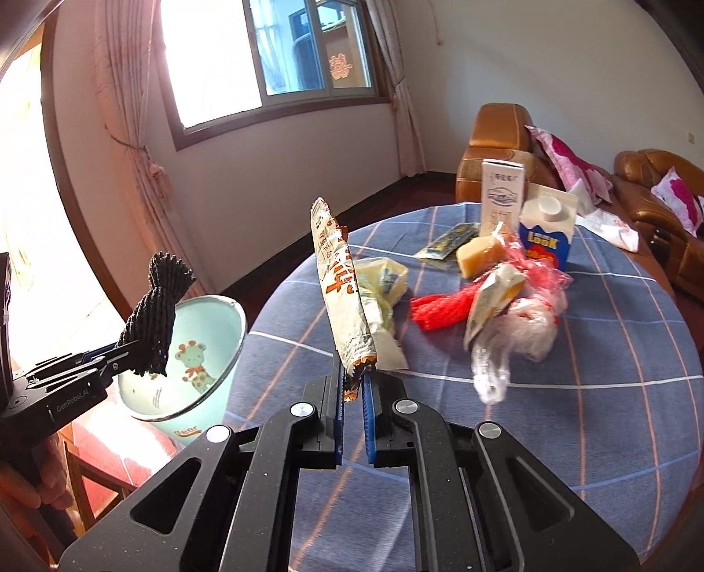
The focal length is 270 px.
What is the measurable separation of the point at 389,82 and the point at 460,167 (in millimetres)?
1562

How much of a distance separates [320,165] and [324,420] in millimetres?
1752

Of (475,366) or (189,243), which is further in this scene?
(189,243)

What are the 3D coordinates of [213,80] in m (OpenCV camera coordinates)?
(-0.679, -1.044, 0.936)

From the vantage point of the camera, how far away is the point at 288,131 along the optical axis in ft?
4.385

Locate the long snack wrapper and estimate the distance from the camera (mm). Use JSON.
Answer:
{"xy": [341, 299], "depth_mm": 125}

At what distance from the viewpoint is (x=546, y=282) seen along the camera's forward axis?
203 millimetres

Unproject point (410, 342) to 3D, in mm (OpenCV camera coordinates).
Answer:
(59, 51, 250)

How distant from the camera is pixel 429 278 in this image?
32.2cm

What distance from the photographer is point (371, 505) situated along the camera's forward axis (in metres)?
0.132

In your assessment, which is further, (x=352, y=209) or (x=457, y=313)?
(x=352, y=209)

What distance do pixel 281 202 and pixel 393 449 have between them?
1557 mm

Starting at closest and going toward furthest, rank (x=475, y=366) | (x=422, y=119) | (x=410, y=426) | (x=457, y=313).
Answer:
(x=410, y=426) → (x=475, y=366) → (x=457, y=313) → (x=422, y=119)

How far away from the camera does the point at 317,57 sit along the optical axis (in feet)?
4.451

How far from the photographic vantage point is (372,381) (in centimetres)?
9.3

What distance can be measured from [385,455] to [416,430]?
0.011m

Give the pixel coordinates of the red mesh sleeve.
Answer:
(445, 308)

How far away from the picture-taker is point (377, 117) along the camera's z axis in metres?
1.906

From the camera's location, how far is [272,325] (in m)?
0.287
